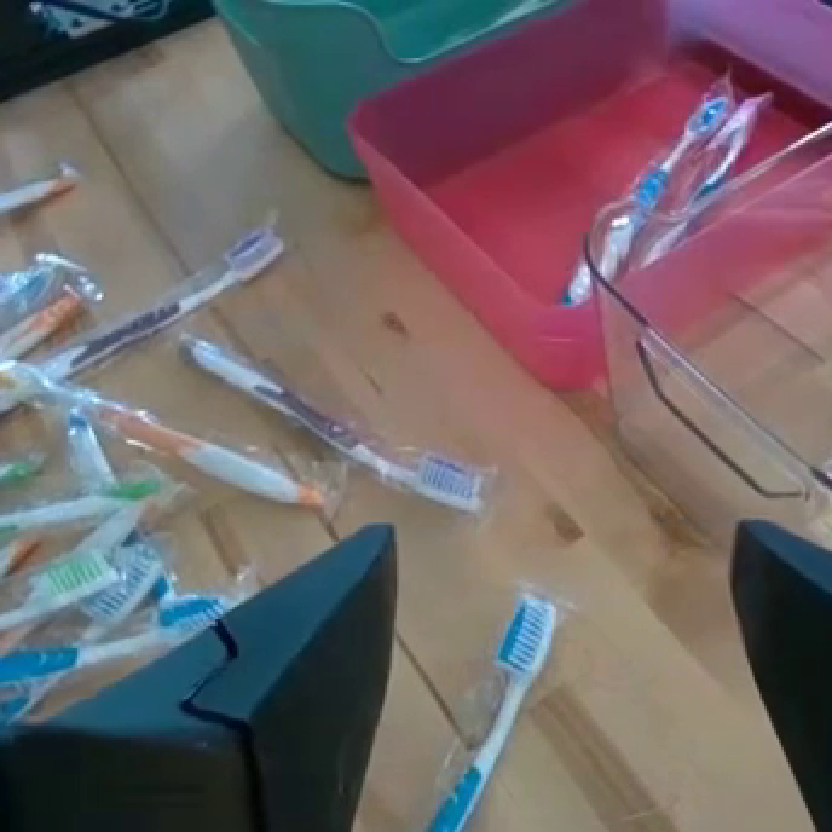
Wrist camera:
Question: In gripper terms, how much left/right and up/down until the tool tip points at the blue-bristled toothbrush near (x=530, y=630)? Answer in a sentence.
Answer: To aim the arm at the blue-bristled toothbrush near (x=530, y=630), jog it 0.3 cm to the left and 11.6 cm down.

Question: What's the along-axis gap between the gripper tips and the blue-bristled toothbrush near (x=530, y=630)? Answer in a sentence.
Answer: Counting only the direction the gripper points, the blue-bristled toothbrush near (x=530, y=630) is ahead of the jaw tips by 15.2 cm.

